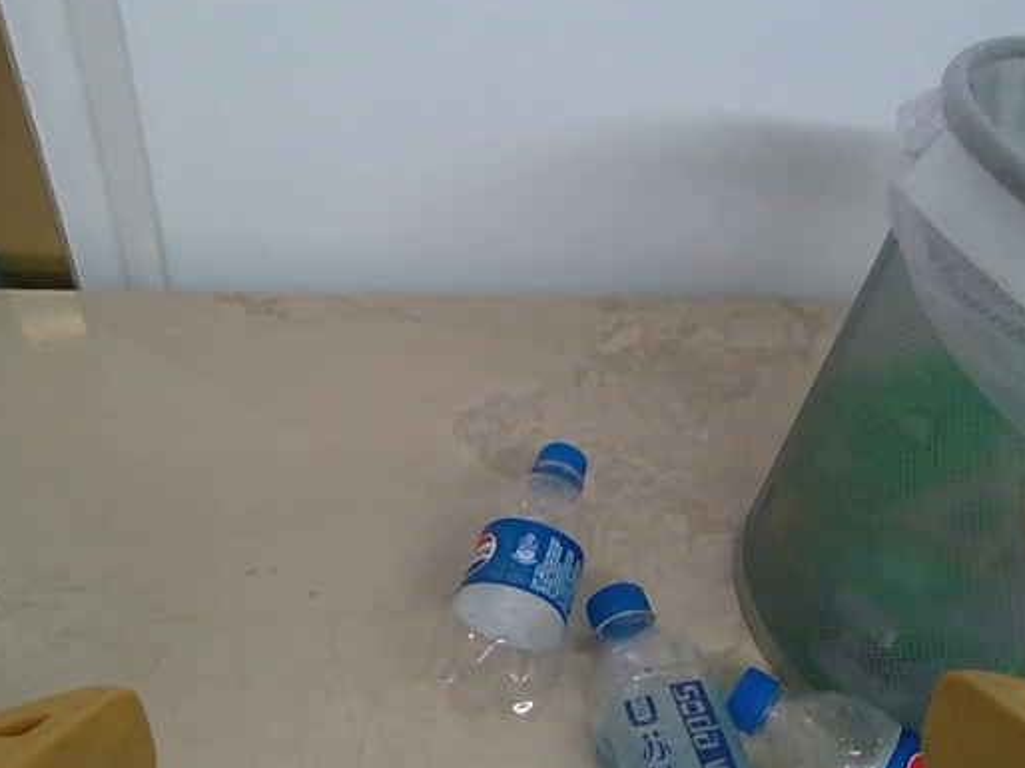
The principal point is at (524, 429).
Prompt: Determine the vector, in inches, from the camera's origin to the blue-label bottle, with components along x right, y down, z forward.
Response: (-0.2, 2.9, 14.6)

